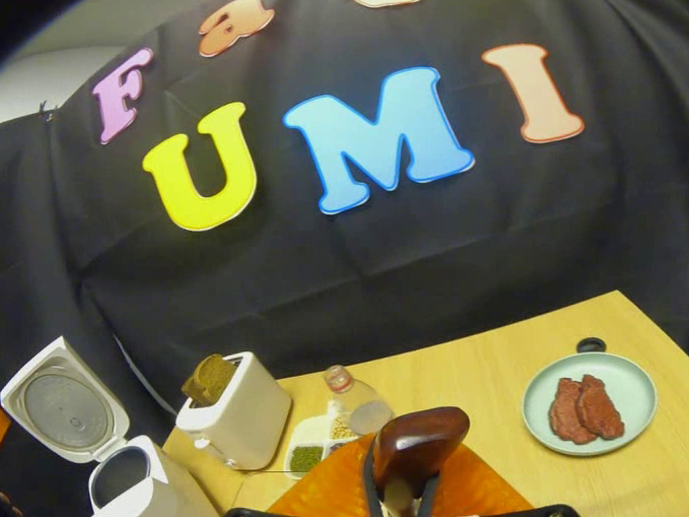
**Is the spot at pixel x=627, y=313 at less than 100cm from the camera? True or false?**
true

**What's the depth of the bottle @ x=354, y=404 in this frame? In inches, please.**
14.1in

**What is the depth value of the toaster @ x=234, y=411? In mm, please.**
496mm

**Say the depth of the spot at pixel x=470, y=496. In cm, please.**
7.0cm

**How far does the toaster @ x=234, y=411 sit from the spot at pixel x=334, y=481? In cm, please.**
50.3cm

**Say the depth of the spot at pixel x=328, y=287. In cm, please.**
82.1cm

